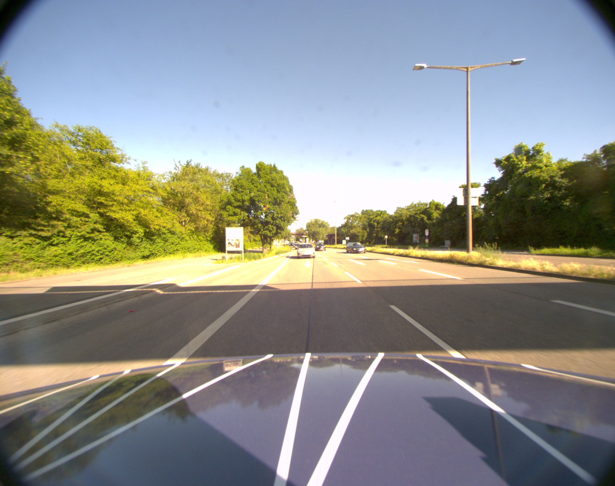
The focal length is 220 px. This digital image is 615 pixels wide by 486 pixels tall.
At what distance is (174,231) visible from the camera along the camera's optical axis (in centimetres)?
2015

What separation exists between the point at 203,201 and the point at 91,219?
36.7 ft

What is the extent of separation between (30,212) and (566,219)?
142 feet

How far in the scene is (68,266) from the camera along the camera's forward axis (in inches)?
457

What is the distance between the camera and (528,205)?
25.3 meters

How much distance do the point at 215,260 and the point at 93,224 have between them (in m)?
9.53

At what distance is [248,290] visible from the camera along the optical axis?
805 centimetres

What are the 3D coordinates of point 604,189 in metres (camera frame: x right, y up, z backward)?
(31.89, 5.99, -23.27)

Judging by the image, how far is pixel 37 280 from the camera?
9493 mm

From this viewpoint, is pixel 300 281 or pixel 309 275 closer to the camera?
pixel 300 281

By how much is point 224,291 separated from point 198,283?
2565 mm

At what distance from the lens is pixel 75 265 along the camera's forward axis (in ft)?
39.1

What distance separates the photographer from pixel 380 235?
73.8 meters

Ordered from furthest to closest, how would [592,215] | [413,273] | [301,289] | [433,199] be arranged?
[433,199] > [592,215] > [413,273] > [301,289]

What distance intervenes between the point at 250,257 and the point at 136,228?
8.55 metres

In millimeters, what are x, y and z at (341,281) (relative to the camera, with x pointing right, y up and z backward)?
(1317, -1437, -8743)

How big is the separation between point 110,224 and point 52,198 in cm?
411

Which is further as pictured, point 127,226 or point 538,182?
point 538,182

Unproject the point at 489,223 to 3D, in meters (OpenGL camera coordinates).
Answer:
(29.07, 3.52, -34.75)

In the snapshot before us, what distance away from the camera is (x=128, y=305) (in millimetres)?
6065

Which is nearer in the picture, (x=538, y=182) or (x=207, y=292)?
(x=207, y=292)

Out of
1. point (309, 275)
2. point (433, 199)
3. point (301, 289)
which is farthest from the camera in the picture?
point (433, 199)

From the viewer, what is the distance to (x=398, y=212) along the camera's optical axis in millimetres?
60768
